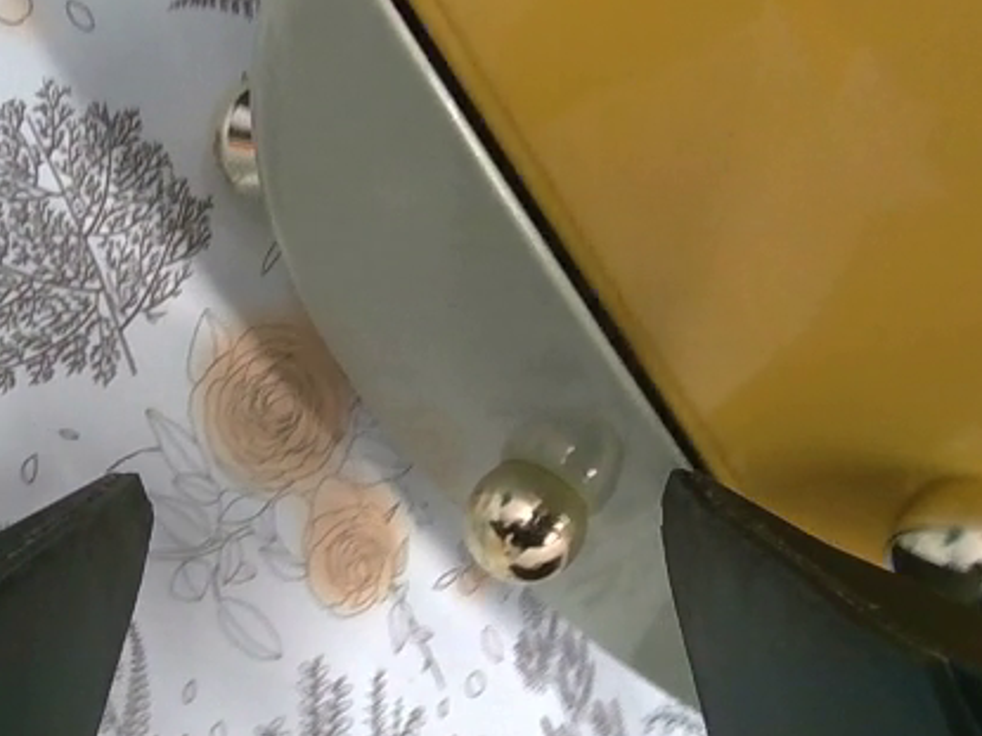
[request] Tell the distance of the fingers tips to the gold knob at (x=528, y=519). Give it in centimetres. Number only.
[reply] 2.8
